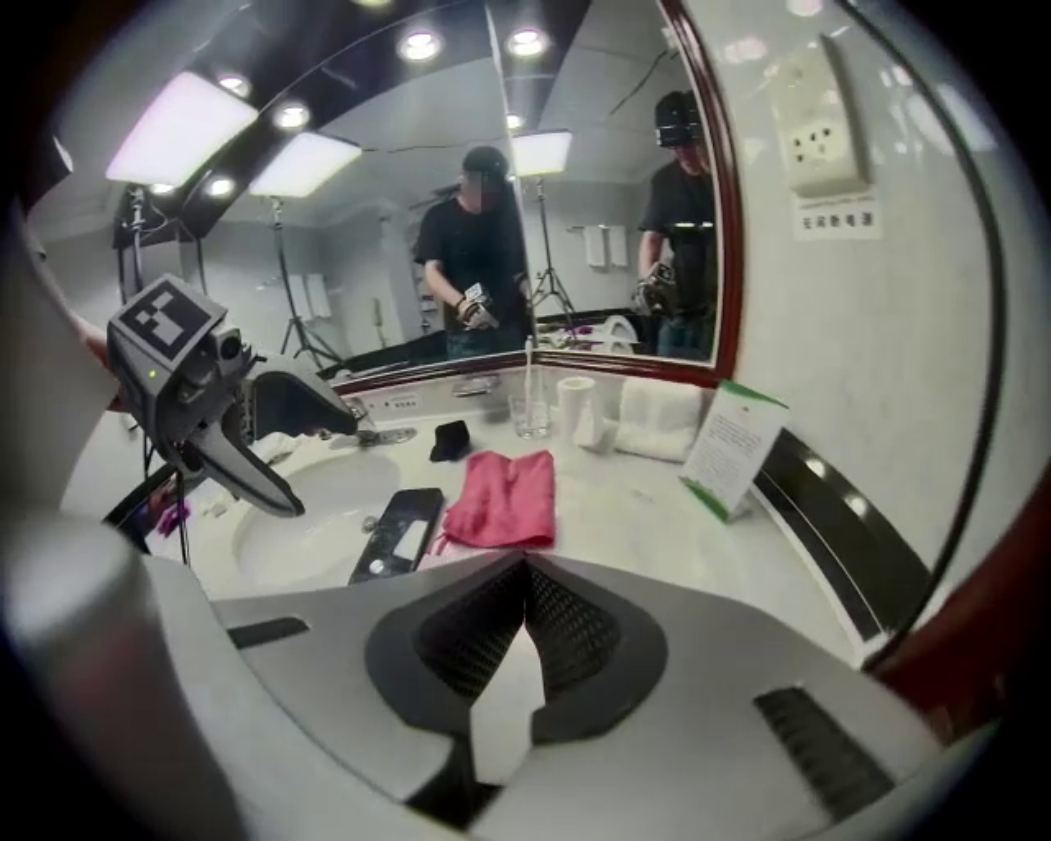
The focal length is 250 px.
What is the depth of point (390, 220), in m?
1.528
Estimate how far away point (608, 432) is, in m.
0.446
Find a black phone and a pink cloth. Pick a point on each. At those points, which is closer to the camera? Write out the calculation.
Black phone: pixel (401, 531), depth ≈ 28.1 cm
Pink cloth: pixel (503, 500), depth ≈ 31.2 cm
Depths: 28.1 < 31.2
Closer to the camera: black phone
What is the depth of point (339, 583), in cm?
22.1
